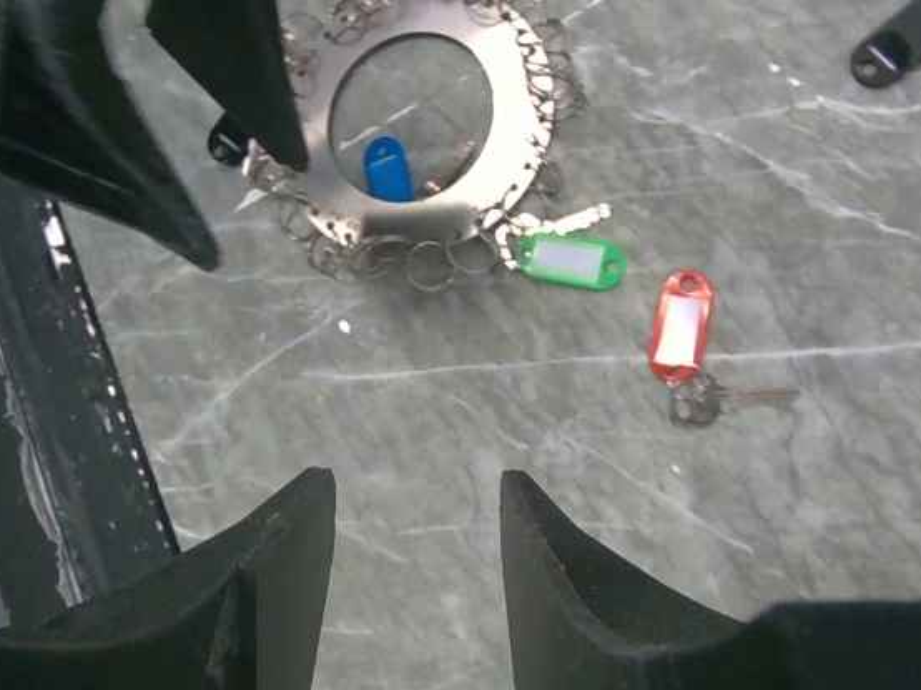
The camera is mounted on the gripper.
1. If someone said the black-tagged key near column 905, row 45 is to the right of the blue-tagged key near column 384, row 162 in this photo, would they be wrong?
No.
2. Would a sideways shift to the camera's left take the gripper away from or toward the small key near column 704, row 398?
Away from.
3. Pulling a blind down over this picture from the top, which disappears first: the blue-tagged key near column 384, row 162 or the small key near column 704, row 398?
The blue-tagged key.
4. To move the view from the black-tagged key near column 905, row 45 over to the blue-tagged key near column 384, row 162, should the camera pan right or left?
Left.
